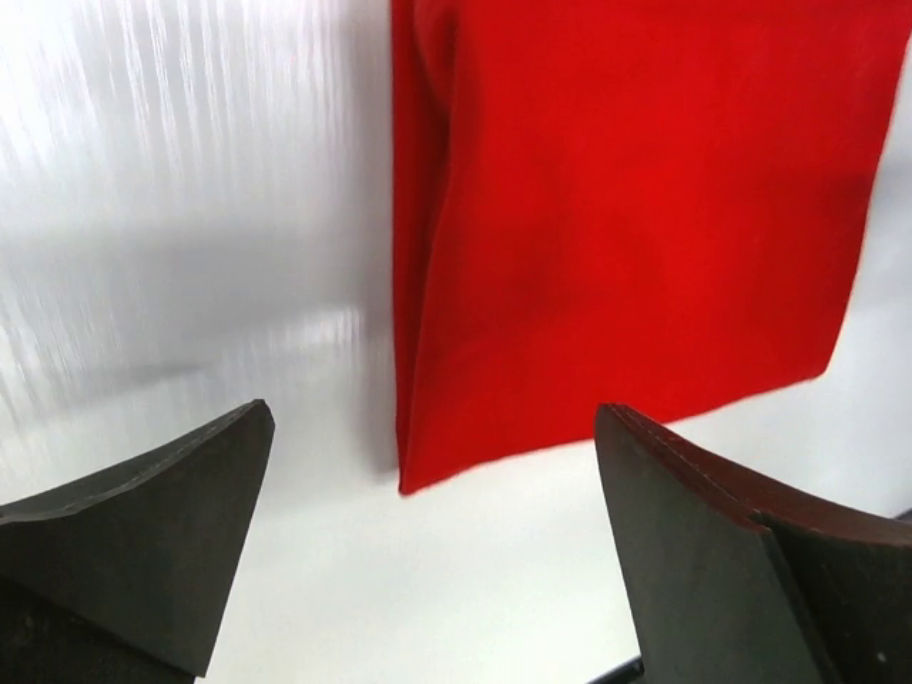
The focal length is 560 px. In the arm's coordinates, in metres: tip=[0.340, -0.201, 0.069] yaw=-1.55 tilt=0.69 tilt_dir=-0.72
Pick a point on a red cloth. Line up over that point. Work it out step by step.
Red cloth: at (634, 178)
Going straight down, the gripper lands at: (371, 357)
Error right in the image: about 0.100 m
Error up in the image: about 0.054 m
Image right, in the arm's axes = (cos(yaw), sin(yaw)) = (cos(-1.55), sin(-1.55)) = (0.021, -1.000)
Image up, in the arm's axes = (-sin(yaw), cos(yaw)) = (1.000, 0.021)
Move = error right * image right + error up * image up = 0.100 * (0.021, -1.000) + 0.054 * (1.000, 0.021) = (0.056, -0.099) m
Goal = tip + move = (0.340, -0.201) + (0.056, -0.099) = (0.396, -0.300) m
Length of the move = sqrt(0.056^2 + (-0.099)^2) = 0.114 m
Lined up already (within 0.02 m)? 0.114 >= 0.02, so no
